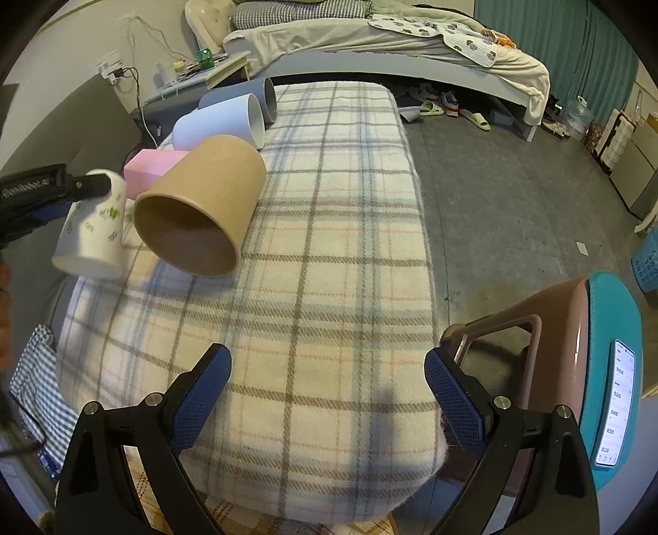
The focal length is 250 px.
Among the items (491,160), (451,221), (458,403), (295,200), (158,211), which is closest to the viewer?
(458,403)

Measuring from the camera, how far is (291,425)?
0.13 metres

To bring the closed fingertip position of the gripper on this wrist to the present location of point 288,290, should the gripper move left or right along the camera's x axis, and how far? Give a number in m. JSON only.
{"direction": "left", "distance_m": 0.029}

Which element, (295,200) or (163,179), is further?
(295,200)

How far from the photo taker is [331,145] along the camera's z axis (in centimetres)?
26.1

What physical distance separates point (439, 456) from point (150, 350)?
222 millimetres

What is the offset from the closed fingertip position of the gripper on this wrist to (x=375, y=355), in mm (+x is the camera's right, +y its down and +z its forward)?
(28, 12, 21)

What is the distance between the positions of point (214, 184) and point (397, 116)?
28.2 centimetres

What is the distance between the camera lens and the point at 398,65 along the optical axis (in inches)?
38.46

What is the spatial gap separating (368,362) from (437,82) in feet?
6.04

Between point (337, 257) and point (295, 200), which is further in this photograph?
point (295, 200)

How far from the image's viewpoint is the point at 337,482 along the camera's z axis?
0.11m

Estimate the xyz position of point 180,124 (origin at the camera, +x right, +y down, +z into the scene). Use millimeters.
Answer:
(-172, -177, 218)

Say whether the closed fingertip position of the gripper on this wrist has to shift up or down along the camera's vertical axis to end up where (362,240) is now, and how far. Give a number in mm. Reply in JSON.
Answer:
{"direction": "up", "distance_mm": 64}

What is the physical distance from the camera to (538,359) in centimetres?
22.7

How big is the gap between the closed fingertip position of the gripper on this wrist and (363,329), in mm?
37

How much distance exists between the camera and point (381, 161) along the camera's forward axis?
23.8 cm

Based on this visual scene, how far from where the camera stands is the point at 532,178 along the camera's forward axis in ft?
3.08

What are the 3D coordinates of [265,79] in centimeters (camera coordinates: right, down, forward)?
(-8.2, -25.5, 24.8)

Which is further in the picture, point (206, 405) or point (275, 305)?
point (275, 305)

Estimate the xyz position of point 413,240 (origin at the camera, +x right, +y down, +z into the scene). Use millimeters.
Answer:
(66, -28, 189)

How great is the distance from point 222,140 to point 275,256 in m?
0.10

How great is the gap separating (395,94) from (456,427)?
184.7cm

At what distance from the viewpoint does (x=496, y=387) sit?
547 millimetres

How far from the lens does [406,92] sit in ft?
4.47

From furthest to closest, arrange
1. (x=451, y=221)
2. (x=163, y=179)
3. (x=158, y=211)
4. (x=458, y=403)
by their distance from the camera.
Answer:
1. (x=451, y=221)
2. (x=158, y=211)
3. (x=163, y=179)
4. (x=458, y=403)

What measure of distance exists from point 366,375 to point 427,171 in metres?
1.04
